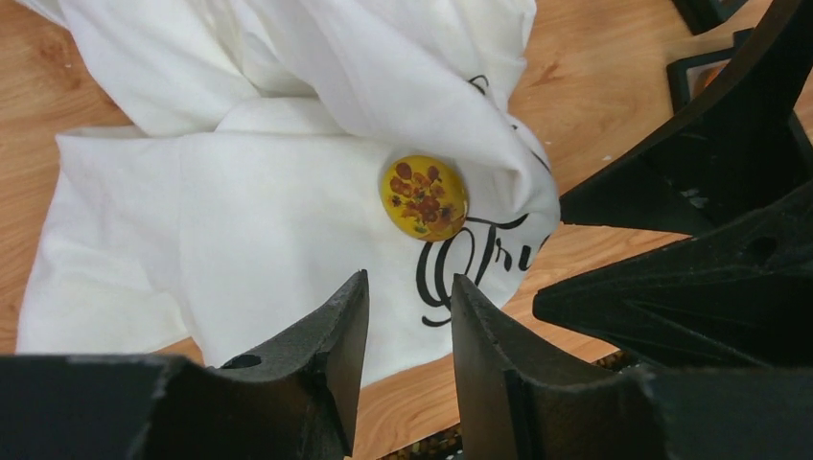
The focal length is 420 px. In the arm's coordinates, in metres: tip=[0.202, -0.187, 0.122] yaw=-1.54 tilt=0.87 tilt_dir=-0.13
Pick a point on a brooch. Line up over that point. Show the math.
Brooch: at (425, 198)
Spot straight below the gripper: (390, 267)
Error right in the image ≈ 0.015 m
Error up in the image ≈ 0.033 m
Image right, in the arm's axes = (cos(yaw), sin(yaw)) = (cos(-1.54), sin(-1.54)) = (0.031, -1.000)
Image up, in the arm's axes = (-sin(yaw), cos(yaw)) = (1.000, 0.031)
Move = error right × image right + error up × image up = 0.015 × (0.031, -1.000) + 0.033 × (1.000, 0.031) = (0.033, -0.014) m
New position = tip + move = (0.202, -0.187) + (0.033, -0.014) = (0.235, -0.201) m
Distance to move = √(0.033² + (-0.014)²) = 0.036 m
Lined up before moving (within 0.02 m)? 0.036 ≥ 0.02, so no
